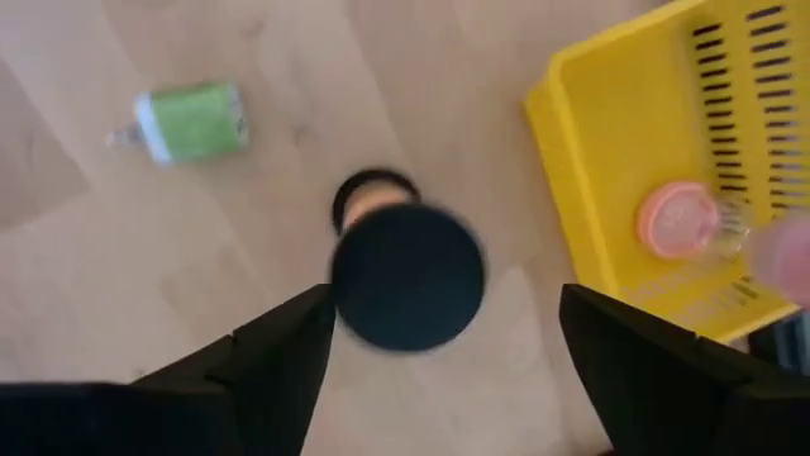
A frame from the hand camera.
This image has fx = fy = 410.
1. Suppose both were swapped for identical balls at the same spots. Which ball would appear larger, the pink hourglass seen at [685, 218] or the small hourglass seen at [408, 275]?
the small hourglass
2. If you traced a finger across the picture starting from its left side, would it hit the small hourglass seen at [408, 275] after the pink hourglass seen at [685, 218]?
no
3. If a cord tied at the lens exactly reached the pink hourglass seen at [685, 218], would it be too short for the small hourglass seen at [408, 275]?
no
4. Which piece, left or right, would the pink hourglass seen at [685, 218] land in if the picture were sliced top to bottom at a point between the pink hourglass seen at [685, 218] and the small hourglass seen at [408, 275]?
right
